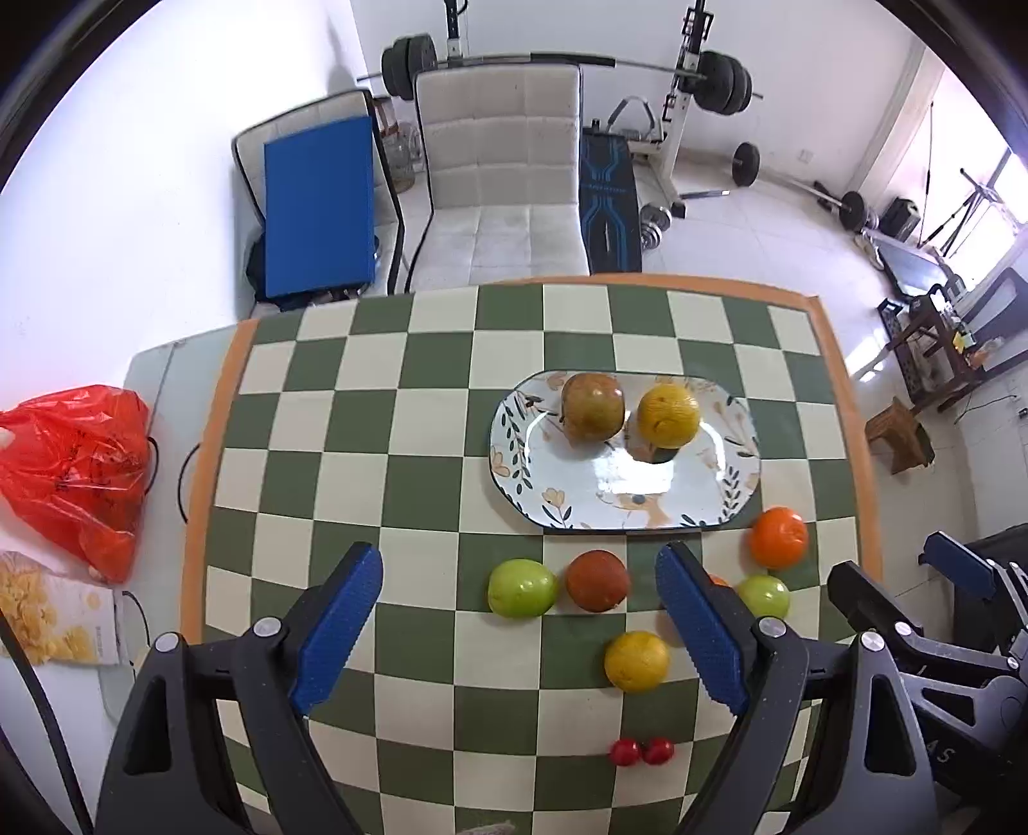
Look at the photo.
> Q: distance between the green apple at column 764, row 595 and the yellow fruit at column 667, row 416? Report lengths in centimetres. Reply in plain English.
About 19.7 centimeters.
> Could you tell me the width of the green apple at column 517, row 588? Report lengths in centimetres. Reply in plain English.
About 5.9 centimeters.
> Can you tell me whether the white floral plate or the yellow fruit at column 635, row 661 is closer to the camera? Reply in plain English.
That would be the yellow fruit.
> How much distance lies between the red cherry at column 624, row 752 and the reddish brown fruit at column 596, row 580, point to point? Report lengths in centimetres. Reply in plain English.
I get 18.0 centimeters.
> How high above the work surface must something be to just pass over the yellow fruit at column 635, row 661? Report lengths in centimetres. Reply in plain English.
It reaches 4.6 centimeters.
